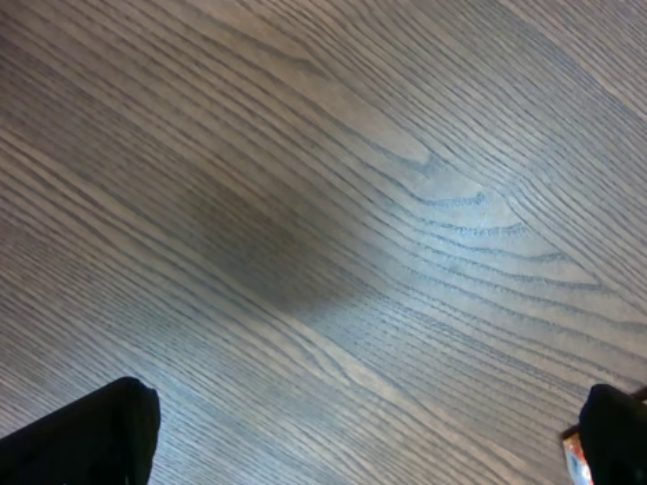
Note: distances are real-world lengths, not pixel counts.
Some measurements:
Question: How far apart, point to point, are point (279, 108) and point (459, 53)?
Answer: 10.4 centimetres.

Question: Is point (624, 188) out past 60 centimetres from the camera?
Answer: No.

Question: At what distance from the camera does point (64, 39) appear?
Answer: 24.6 centimetres.

